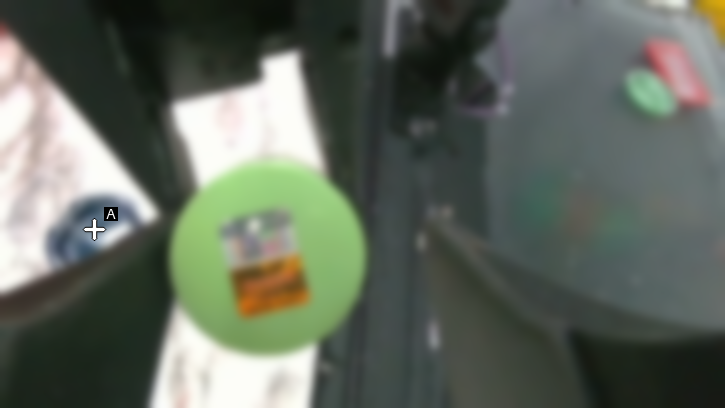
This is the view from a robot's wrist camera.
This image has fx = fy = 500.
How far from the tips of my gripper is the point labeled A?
289 mm.
